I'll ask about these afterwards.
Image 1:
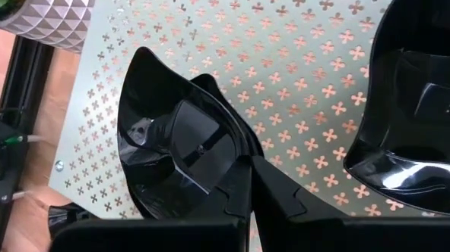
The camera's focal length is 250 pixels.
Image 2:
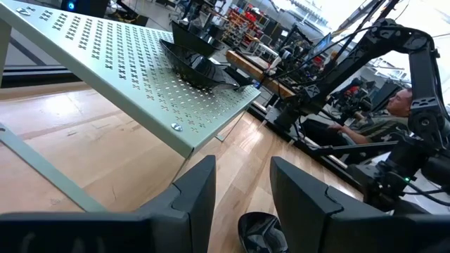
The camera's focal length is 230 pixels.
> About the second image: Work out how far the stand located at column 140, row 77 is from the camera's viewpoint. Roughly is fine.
0.23 metres
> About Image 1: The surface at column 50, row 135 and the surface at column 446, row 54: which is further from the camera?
The surface at column 50, row 135
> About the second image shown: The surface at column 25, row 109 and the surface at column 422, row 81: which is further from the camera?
The surface at column 422, row 81
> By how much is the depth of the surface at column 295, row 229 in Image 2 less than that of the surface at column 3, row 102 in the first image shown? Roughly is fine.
0.36 metres
